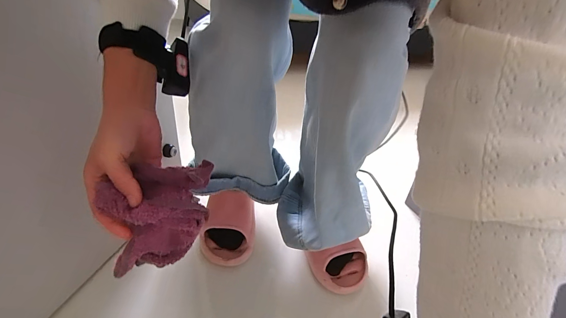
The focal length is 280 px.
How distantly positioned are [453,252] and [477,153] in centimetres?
6.8

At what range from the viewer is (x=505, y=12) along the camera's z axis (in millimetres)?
130

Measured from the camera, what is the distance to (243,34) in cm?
32.7

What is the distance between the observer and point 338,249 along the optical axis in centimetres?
50.5

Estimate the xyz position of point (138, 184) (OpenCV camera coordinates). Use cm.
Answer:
(-14.8, 2.6, 28.4)

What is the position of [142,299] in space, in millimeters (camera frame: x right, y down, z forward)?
(-226, 227, 448)

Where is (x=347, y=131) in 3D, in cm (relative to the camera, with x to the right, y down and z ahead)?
(7.3, -3.1, 31.6)

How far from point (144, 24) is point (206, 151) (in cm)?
21.9

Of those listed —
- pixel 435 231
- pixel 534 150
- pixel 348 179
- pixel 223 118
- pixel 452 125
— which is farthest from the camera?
pixel 223 118

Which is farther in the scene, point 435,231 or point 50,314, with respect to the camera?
point 50,314

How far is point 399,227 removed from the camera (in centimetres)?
62.9

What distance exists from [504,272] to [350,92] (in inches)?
8.04

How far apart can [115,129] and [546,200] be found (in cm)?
33.0

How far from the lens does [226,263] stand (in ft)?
1.649

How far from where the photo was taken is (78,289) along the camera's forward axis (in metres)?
0.444

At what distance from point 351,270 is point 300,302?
0.363 feet

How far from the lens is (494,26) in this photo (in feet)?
0.445

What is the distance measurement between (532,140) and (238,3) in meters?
0.296

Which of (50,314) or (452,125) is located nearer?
(452,125)

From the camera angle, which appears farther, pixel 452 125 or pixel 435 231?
pixel 435 231

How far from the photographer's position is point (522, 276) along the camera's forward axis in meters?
0.146

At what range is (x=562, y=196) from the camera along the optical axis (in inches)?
5.30

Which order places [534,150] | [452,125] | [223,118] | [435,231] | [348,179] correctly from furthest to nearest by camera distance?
[223,118]
[348,179]
[435,231]
[452,125]
[534,150]
